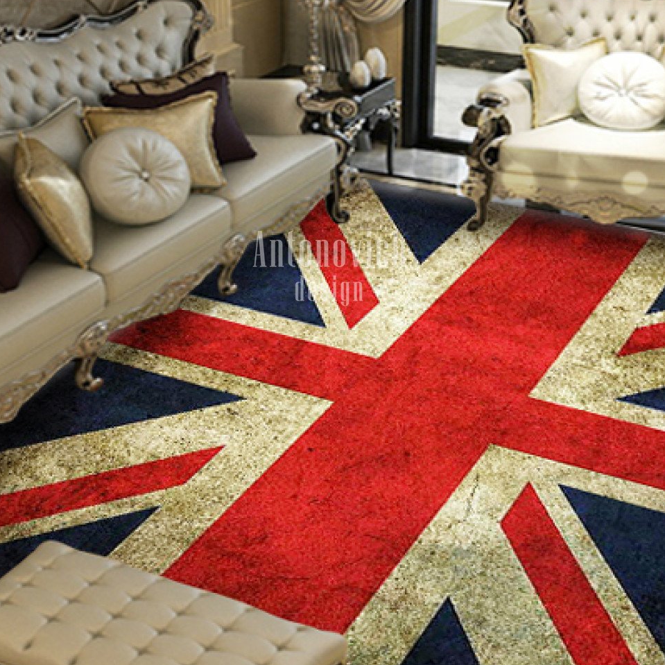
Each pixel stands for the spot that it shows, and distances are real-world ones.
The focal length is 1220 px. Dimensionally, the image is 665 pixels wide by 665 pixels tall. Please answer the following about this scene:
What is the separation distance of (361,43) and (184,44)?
1228mm

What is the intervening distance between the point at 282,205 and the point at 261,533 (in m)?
1.93

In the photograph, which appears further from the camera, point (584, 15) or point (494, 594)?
point (584, 15)

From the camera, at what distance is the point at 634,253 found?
535cm

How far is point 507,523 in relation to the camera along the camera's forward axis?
366 centimetres

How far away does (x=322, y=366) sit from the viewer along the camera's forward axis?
448cm

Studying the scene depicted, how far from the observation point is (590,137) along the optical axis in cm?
529

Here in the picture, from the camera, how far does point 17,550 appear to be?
356cm

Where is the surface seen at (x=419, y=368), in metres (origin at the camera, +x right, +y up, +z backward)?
(0.32, -0.13, -4.45)

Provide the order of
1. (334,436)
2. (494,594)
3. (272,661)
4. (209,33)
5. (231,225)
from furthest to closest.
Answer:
(209,33) > (231,225) > (334,436) > (494,594) > (272,661)

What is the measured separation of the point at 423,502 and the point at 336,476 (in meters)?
0.30

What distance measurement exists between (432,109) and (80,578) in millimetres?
4196

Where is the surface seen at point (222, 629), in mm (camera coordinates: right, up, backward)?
(-247, -670, -2798)

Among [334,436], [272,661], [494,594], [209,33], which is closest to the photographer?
[272,661]

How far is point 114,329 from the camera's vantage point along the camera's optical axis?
4336mm

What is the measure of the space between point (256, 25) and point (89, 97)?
1.63 meters

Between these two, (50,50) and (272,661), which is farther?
(50,50)

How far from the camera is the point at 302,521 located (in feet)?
12.1

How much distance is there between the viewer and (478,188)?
5.47m

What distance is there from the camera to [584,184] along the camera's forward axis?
524 centimetres

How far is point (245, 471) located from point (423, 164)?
2952 millimetres

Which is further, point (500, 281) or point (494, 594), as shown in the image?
point (500, 281)

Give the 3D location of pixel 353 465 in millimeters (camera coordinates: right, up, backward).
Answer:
(68, -423, -3926)
